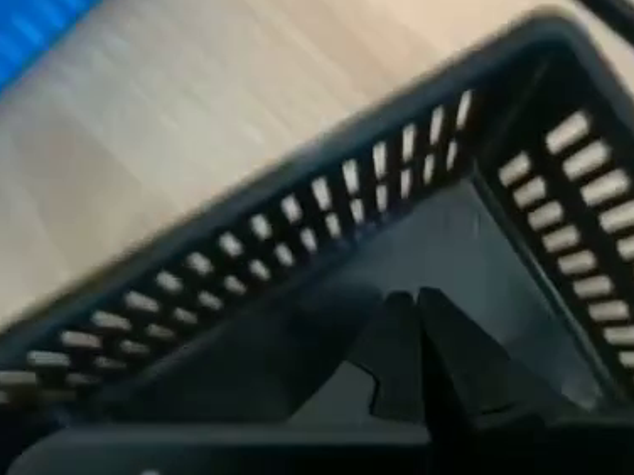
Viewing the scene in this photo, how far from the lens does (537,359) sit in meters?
0.146

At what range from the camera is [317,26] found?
16.1cm

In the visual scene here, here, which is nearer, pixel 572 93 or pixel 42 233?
pixel 572 93

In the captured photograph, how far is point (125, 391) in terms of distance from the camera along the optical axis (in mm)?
148

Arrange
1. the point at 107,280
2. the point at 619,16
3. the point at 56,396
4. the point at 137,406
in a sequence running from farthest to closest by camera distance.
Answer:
the point at 619,16
the point at 137,406
the point at 56,396
the point at 107,280

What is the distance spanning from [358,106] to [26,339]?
0.104m

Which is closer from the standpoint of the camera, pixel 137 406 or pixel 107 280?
pixel 107 280

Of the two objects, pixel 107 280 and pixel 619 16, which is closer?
pixel 107 280

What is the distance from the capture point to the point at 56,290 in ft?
0.515

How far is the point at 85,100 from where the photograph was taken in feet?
0.533

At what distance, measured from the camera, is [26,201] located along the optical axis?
16.0 cm

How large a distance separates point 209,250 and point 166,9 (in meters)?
0.096

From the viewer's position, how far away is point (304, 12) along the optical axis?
161 millimetres

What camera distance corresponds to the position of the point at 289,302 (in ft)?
0.488

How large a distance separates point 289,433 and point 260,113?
0.135 metres

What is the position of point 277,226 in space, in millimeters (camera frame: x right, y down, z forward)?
(-8, -2, 113)

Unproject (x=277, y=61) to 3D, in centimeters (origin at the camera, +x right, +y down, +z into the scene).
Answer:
(-1.1, -5.2, 16.0)

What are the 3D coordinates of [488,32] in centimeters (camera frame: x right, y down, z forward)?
(5.1, -6.1, 15.8)

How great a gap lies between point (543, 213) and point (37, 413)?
0.134 m

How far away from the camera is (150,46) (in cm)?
16.3

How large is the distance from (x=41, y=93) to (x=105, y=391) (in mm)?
88

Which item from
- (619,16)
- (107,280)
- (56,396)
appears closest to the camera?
(107,280)

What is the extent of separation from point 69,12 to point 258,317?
0.102 metres
